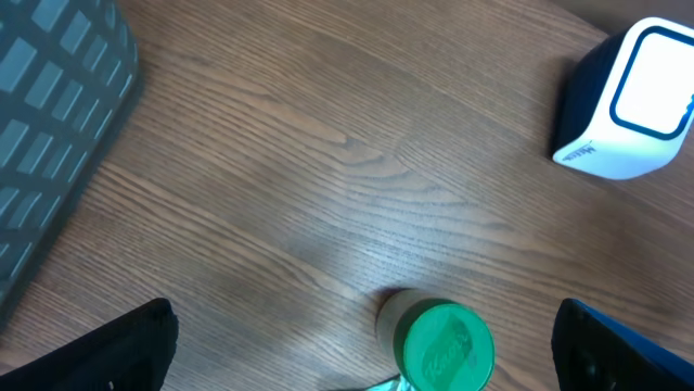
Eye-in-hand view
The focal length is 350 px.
1. What is the true 3D distance from pixel [607, 311] to pixel [159, 239], in centimetres? No need to be exact.
43
2. Find out if pixel [403, 267] is farther than 20 cm from the camera
Answer yes or no.
yes
3. please estimate depth for pixel [568, 282]
(in centimetres) No need to be exact.
35
4. Is it pixel [159, 239] or pixel [607, 311] that's closer to the camera?
pixel [159, 239]
5. how far is it pixel [403, 267] to pixel [508, 150]
(in centimetres) No need to be exact.
16
6. What's the z-distance of pixel [320, 100] from the camera, in centimetres? No need to be exact.
34
7. Pixel [545, 297] is how far from pixel [568, 282], in centimetres? No need to be exact.
3
8. How far into the scene is pixel [545, 297], counting from the camera, in centimetres? No need to be exact.
34
